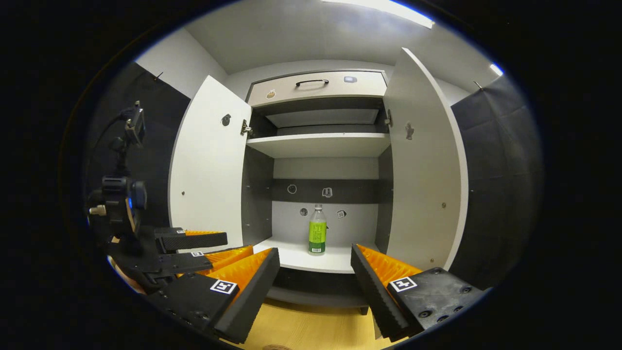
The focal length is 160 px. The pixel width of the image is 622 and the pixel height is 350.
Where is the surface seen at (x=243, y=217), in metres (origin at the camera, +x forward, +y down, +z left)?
(0.475, 0.147, 0.232)

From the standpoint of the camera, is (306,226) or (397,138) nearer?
(397,138)

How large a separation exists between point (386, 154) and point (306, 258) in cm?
49.0

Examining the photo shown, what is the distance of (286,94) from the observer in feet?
1.509

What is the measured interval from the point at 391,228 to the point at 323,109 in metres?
0.501

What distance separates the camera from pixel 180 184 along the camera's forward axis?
0.788ft

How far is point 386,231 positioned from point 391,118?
39.7cm

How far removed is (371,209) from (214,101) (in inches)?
27.23

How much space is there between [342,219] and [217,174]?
496 mm

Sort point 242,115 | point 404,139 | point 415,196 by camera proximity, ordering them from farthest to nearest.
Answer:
point 242,115 → point 404,139 → point 415,196

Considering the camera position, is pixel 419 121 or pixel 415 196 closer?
pixel 419 121

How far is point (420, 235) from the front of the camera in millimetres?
202

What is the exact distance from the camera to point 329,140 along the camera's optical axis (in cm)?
45.7

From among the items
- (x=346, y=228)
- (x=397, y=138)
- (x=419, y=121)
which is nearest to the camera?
(x=419, y=121)

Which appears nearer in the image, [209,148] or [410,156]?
[410,156]

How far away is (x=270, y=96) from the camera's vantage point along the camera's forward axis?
1.543ft

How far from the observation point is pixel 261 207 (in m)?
0.590

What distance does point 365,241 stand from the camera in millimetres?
582

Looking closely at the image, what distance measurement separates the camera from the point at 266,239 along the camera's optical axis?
1.998 feet

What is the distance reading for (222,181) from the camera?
37.7cm

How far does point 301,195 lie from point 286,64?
61.42 inches

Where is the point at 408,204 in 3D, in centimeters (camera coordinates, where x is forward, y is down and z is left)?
(27.0, 6.0, -19.7)

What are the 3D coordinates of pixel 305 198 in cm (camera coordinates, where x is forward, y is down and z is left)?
(64.7, 9.4, 2.9)
